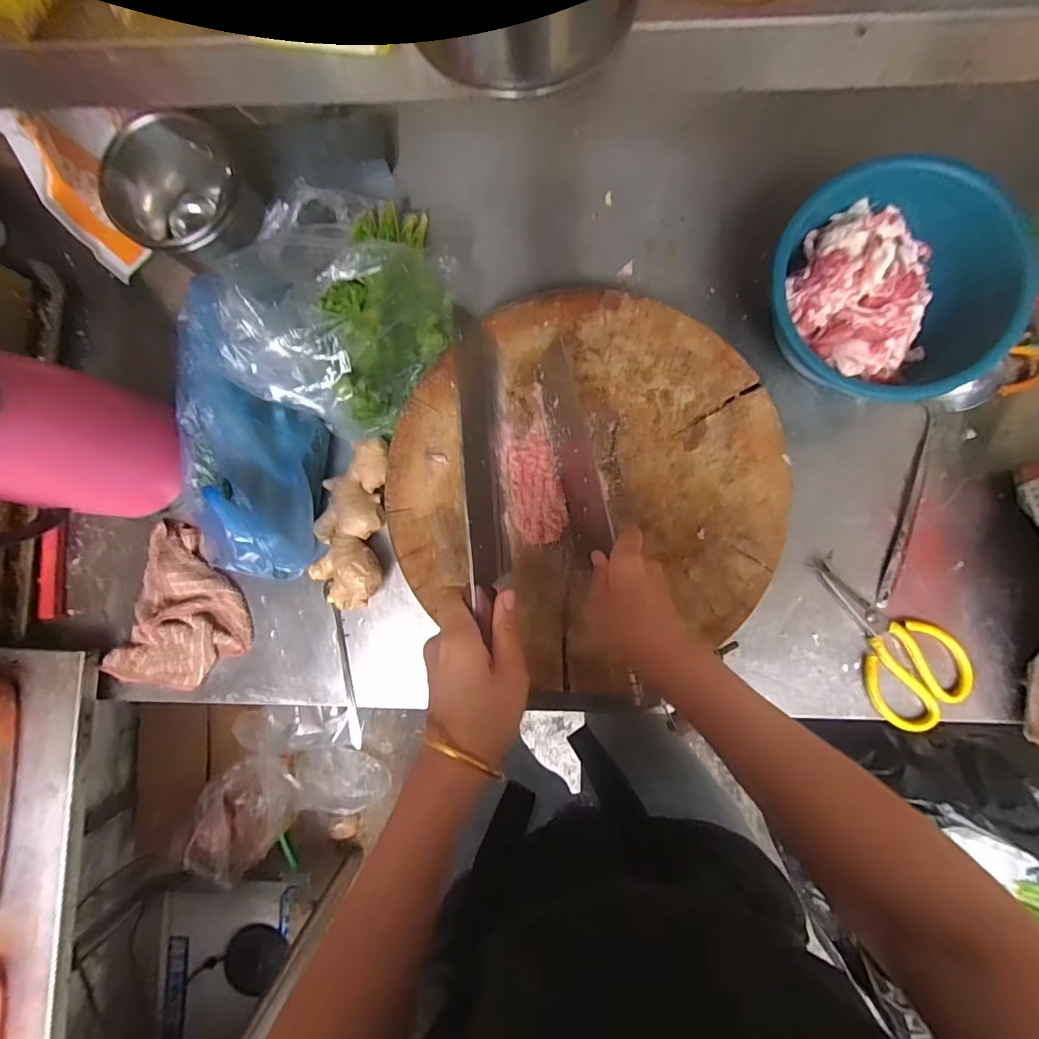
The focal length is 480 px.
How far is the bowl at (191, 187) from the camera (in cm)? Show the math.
Endpoints: (100, 201), (264, 202)
Physical size ~ 17.2 cm
Apparent size = sqrt((264 - 100)**2 + (202 - 201)**2) = 164 px
Distance = focal length * physical size / apparent size = 480 * 17.2 / 164 = 50.3 cm
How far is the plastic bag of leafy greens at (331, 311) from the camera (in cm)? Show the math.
Endpoints: (345, 192), (345, 438)
Physical size ~ 25.7 cm
Apparent size = 438 - 192 = 246 px
Distance = focal length * physical size / apparent size = 480 * 25.7 / 246 = 50.1 cm
